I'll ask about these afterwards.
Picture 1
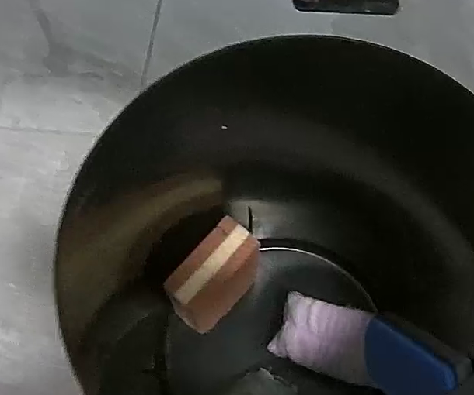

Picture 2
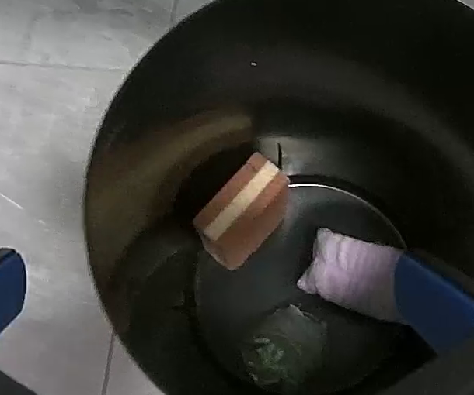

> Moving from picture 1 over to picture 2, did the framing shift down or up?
down
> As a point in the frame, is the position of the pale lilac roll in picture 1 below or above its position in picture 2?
below
